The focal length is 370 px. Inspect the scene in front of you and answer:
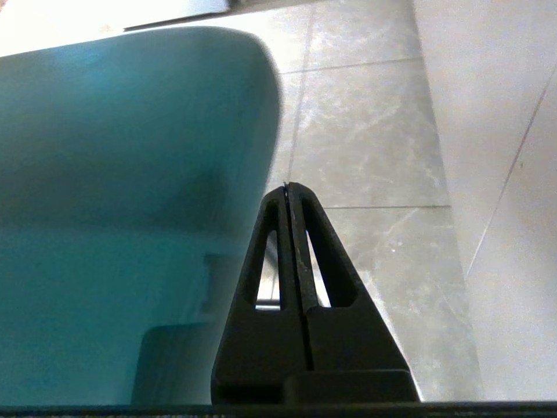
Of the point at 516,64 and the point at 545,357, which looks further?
the point at 516,64

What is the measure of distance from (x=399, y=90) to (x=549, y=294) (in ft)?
2.90

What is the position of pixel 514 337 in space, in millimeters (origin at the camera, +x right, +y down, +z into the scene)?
(260, 142, 420)

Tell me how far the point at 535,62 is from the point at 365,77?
853 mm

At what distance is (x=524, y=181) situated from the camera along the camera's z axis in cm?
39.4

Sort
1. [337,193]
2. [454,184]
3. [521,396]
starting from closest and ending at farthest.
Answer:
[521,396] < [454,184] < [337,193]

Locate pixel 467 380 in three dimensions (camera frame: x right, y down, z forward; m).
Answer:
(0.312, 0.284, 0.625)

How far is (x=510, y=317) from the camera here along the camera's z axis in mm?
436

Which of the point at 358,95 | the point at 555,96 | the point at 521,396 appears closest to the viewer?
the point at 555,96

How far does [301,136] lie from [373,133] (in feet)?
0.66

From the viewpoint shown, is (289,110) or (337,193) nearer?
(337,193)

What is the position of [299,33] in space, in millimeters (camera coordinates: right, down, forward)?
(76, -675, 1423)

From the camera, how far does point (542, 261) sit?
356 millimetres

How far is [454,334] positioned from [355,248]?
9.74 inches

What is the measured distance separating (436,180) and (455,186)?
0.495 ft

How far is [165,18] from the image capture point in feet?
5.64

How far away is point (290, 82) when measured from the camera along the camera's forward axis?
1246 mm

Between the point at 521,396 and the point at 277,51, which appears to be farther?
the point at 277,51

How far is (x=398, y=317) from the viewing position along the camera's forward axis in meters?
0.71

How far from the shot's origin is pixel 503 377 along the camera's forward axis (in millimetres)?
457

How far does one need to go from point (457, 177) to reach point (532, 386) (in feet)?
1.39

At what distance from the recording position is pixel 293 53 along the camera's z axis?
1.35 meters

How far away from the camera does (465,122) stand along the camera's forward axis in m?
0.65
